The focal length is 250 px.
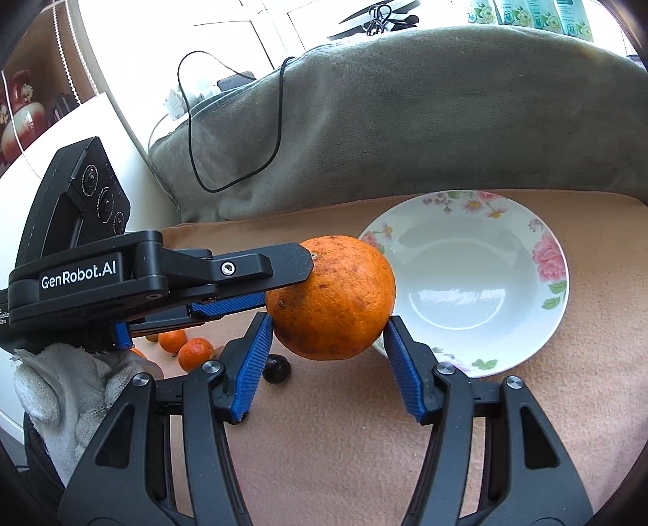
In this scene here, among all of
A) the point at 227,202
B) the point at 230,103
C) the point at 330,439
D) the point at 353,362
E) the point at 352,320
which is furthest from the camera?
the point at 227,202

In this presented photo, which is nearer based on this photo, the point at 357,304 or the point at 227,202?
the point at 357,304

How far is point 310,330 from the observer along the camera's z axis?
111mm

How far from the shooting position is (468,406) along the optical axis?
2.11 inches

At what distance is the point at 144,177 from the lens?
390 millimetres

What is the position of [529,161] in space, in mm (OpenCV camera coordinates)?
(209, -96, 177)

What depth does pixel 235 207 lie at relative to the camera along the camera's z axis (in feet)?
1.225

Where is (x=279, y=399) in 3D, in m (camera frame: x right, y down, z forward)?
(-0.036, 0.114, 0.171)

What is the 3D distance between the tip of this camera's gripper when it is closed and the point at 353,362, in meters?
0.066

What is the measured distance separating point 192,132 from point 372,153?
24.1 cm

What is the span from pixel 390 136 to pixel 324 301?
0.586 feet

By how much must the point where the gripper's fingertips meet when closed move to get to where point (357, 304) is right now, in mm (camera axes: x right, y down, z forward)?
(13, -15, -20)

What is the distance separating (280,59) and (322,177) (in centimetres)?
88.0

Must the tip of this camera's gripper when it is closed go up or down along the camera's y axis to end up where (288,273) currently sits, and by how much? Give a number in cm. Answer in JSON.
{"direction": "up", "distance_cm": 2.9}

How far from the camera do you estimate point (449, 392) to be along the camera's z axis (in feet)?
0.202

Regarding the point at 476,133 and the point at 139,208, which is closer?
the point at 476,133

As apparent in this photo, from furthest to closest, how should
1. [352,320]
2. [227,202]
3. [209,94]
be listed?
[227,202] > [209,94] > [352,320]

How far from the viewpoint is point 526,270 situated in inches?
5.84

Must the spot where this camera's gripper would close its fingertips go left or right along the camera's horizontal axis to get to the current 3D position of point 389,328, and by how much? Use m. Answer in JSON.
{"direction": "right", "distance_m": 0.028}

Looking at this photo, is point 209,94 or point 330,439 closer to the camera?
point 330,439

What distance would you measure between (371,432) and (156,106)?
632 mm

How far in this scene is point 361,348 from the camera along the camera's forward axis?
0.115 meters

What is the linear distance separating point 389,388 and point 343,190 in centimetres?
21.1

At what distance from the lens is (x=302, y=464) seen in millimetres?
124

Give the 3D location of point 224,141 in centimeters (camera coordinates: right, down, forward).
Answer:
(-12.7, -14.4, 27.3)

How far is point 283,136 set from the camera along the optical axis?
0.833 ft

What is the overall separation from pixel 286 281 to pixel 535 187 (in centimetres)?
27.8
